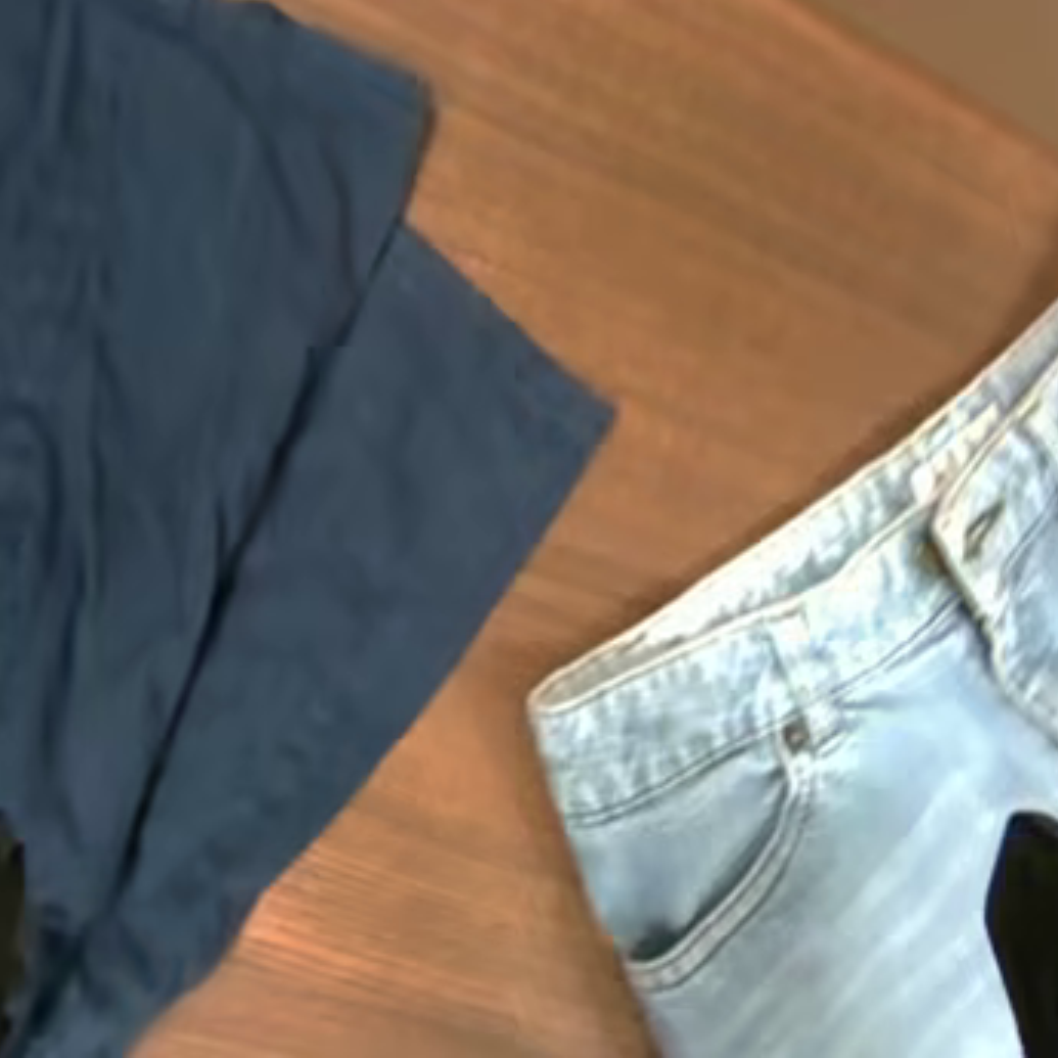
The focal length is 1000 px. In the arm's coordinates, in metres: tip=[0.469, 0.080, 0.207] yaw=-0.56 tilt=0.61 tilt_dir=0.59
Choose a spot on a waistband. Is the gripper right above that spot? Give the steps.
Waistband: pixel (805, 614)
Going straight down, the gripper lands at: (316, 685)
Gap right in the picture ≈ 0.172 m
Gap up in the picture ≈ 0.023 m
Picture right, in the arm's axes = (cos(yaw), sin(yaw)) = (cos(-0.56), sin(-0.56)) = (0.847, -0.531)
Picture up, in the arm's axes = (-sin(yaw), cos(yaw)) = (0.531, 0.847)
Move = gap right × picture right + gap up × picture up = 0.172 × (0.847, -0.531) + 0.023 × (0.531, 0.847) = (0.158, -0.072) m
Goal = tip + move = (0.469, 0.080) + (0.158, -0.072) = (0.627, 0.008) m
Length of the move = √(0.158² + (-0.072)²) = 0.174 m
Lined up (within 0.02 m)? 0.174 ≥ 0.02, so no
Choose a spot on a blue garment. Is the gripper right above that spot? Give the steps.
Blue garment: pixel (62, 458)
Going straight down, the gripper lands at: (316, 685)
Gap right in the picture ≈ -0.072 m
Gap up in the picture ≈ 0.064 m
Picture right, in the arm's axes = (cos(yaw), sin(yaw)) = (cos(-0.56), sin(-0.56)) = (0.847, -0.531)
Picture up, in the arm's axes = (-sin(yaw), cos(yaw)) = (0.531, 0.847)
Move = gap right × picture right + gap up × picture up = -0.072 × (0.847, -0.531) + 0.064 × (0.531, 0.847) = (-0.027, 0.092) m
Goal = tip + move = (0.469, 0.080) + (-0.027, 0.092) = (0.442, 0.172) m
Length of the move = √((-0.027)² + 0.092²) = 0.096 m
Lined up (within 0.02 m)? 0.096 ≥ 0.02, so no
